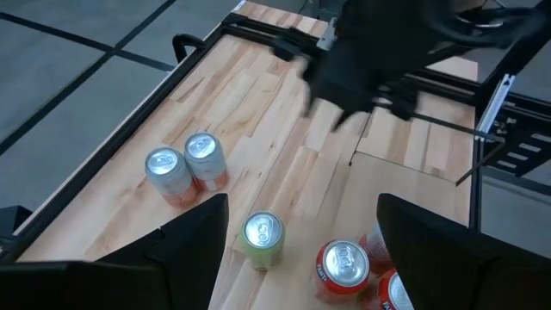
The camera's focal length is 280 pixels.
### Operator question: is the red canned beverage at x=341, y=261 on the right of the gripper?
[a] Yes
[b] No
a

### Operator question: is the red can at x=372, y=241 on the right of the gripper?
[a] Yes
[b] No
a

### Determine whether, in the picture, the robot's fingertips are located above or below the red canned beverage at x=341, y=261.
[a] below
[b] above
b

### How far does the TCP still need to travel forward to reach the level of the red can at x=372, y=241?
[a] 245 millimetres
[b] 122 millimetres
a

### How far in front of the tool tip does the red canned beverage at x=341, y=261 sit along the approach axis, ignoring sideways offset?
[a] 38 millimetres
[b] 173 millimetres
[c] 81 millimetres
b

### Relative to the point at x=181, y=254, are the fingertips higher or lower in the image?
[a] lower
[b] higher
b

